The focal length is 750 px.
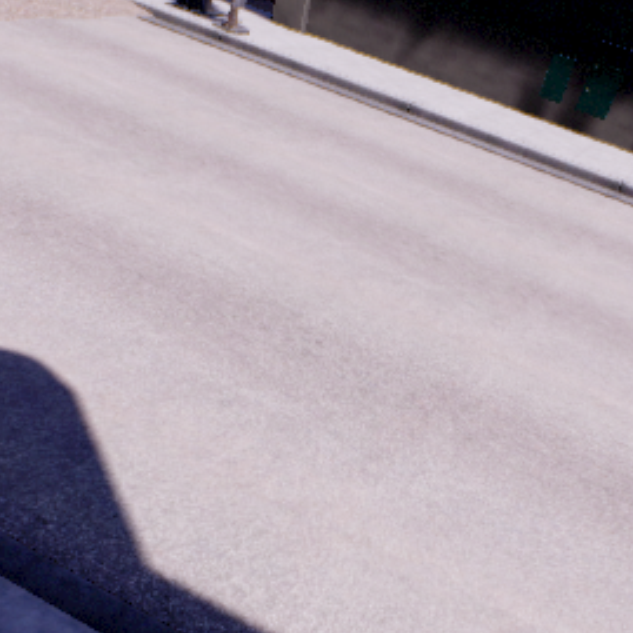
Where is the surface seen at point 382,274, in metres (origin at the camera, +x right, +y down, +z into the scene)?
(0.84, -0.46, 9.55)

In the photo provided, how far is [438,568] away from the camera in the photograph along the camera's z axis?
498 cm

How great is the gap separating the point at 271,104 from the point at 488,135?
483cm

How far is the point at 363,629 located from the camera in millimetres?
4349

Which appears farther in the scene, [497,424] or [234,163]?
[234,163]

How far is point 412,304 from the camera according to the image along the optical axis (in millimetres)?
8935

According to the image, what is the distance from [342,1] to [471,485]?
61.9 ft

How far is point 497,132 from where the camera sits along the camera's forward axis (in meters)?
17.5

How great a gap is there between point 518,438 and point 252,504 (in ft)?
9.20

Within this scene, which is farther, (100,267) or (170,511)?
(100,267)

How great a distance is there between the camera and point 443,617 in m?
4.56

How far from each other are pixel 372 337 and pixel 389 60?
15783 mm

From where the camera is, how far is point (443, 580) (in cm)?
488

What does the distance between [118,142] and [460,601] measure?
29.2 ft

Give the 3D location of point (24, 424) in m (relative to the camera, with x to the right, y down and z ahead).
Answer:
(-2.06, 0.81, 5.50)

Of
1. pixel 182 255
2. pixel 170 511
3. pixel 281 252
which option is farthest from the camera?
pixel 281 252

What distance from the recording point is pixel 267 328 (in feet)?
25.0

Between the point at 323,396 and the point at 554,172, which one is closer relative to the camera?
the point at 323,396

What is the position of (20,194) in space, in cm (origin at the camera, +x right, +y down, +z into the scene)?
(-327, -126, 918)

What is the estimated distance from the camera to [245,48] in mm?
19561

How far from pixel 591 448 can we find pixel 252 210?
556 cm

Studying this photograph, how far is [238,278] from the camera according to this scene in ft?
27.8

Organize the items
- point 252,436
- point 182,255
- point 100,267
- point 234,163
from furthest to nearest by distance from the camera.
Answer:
point 234,163, point 182,255, point 100,267, point 252,436
